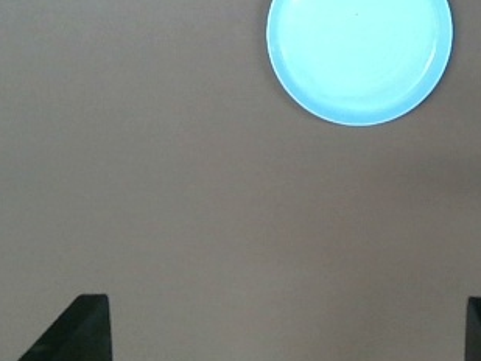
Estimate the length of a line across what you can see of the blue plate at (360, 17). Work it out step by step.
Physical span ~ 18.7 cm
Edge pixels: (266, 32), (452, 32)
Apparent span = 452 - 266 = 186 px
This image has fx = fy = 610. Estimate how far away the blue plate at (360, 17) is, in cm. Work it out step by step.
Distance = focal length * physical span / apparent span = 610 * 18.7 / 186 = 61.3 cm
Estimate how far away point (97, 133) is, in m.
0.65
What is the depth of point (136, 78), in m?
0.64
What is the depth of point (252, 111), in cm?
63.8
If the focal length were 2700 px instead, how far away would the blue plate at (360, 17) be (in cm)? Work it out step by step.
Distance = focal length * physical span / apparent span = 2700 * 18.7 / 186 = 271.5 cm
